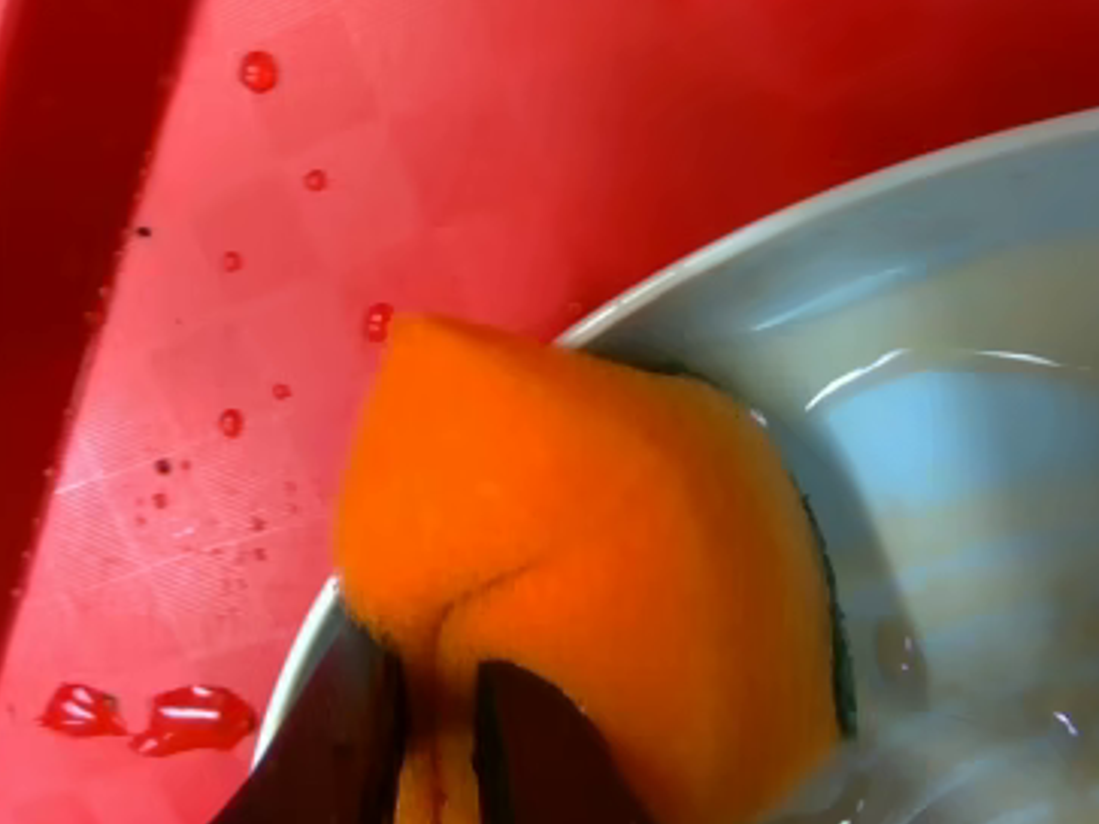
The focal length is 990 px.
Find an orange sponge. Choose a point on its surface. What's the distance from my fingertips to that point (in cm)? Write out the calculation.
Where the fingertips would meet: at (433, 639), depth ≈ 9.5 cm
Orange sponge: at (573, 531), depth ≈ 7.9 cm
Forward = object depth − fingertip depth = 7.9 − 9.5 = -1.6 cm
Right of the fingertips ≈ 1.1 cm
Down from the fingertips ≈ -1.4 cm
Total distance = √(forward² + right² + down²) = √((-1.6)² + 1.1² + (-1.4)²) = 2.4 cm
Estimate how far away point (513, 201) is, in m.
0.101
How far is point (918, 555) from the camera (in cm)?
9.5
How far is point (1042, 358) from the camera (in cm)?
8.9
